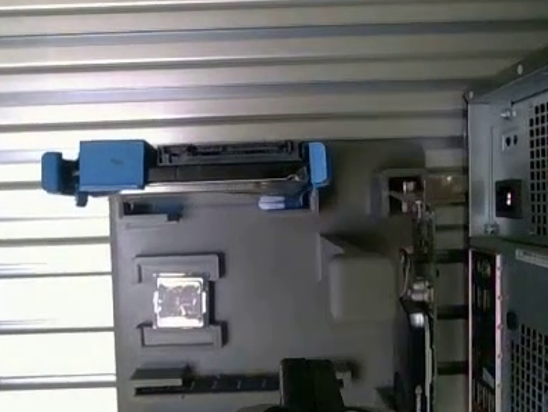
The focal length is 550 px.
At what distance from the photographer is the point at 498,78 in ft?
1.06

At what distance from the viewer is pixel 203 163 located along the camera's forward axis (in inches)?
8.80

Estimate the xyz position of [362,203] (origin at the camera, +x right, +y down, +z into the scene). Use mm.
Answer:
(60, -1, 373)

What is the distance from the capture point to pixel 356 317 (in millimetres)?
236

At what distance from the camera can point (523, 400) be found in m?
0.29

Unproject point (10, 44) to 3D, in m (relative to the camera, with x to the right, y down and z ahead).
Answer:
(-0.184, -0.112, 0.377)

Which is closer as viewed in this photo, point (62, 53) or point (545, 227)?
point (545, 227)

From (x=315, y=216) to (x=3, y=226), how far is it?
0.22 meters

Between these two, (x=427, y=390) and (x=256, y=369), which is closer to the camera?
(x=427, y=390)

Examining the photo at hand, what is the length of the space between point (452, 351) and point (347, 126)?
17.4cm

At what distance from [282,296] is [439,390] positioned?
0.13m

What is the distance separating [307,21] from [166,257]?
7.41 inches

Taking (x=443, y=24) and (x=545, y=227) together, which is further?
(x=443, y=24)

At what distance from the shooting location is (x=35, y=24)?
375mm

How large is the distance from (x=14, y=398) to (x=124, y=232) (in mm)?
142

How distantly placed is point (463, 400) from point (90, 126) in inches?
12.74

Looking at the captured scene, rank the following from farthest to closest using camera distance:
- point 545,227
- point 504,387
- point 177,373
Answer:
point 177,373
point 504,387
point 545,227

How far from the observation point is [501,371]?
324mm

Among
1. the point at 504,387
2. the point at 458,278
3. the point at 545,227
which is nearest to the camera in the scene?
the point at 545,227

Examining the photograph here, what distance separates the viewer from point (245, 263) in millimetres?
370

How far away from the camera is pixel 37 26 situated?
376mm

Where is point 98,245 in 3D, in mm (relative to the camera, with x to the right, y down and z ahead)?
(-121, 27, 376)

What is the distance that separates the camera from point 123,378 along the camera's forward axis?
0.37 metres
